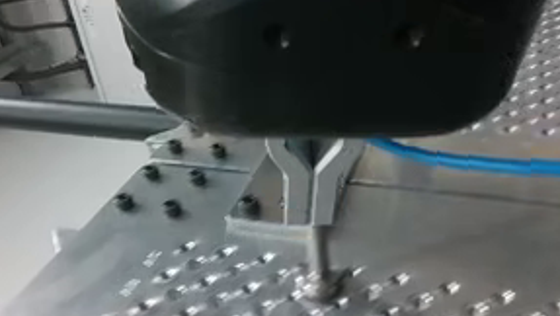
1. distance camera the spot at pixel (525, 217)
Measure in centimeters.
27.7 cm.
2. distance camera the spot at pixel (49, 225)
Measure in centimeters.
152.0 cm.
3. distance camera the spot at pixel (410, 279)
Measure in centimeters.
24.9 cm.
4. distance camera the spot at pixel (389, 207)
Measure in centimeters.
29.3 cm.
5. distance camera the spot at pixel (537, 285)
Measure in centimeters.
23.9 cm.
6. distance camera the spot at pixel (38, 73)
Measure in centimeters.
215.6 cm.
